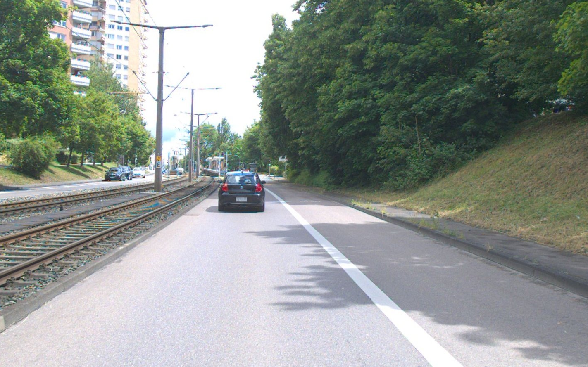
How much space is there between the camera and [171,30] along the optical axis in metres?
42.3

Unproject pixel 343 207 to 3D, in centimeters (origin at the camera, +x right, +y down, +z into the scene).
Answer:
(211, 96, 2867)

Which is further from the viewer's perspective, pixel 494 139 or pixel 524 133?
pixel 494 139

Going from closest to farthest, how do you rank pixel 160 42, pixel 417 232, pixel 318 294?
pixel 318 294
pixel 417 232
pixel 160 42

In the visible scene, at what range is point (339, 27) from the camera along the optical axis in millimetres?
40114

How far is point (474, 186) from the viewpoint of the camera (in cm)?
2395

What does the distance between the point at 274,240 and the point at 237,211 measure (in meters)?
9.97

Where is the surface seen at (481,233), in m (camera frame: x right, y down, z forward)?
(4.30, 1.08, 15.47)

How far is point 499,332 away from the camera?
655cm

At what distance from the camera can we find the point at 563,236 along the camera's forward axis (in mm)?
13236

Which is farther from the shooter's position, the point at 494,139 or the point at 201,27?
the point at 201,27

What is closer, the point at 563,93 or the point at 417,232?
the point at 417,232

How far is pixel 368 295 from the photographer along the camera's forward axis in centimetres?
838

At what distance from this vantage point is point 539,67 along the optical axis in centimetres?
2920

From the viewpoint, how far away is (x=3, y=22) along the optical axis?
136ft

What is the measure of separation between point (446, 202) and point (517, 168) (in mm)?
2673

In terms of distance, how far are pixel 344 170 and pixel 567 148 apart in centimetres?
2637

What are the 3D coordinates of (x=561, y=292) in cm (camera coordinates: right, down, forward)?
(351, 136, 889)

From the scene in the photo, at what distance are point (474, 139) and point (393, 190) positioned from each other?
5.12 m

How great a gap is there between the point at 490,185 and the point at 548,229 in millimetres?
8553

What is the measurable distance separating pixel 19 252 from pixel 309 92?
35.0 meters

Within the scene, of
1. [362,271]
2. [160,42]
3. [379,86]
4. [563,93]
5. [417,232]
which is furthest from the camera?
[160,42]

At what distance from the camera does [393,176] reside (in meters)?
34.1
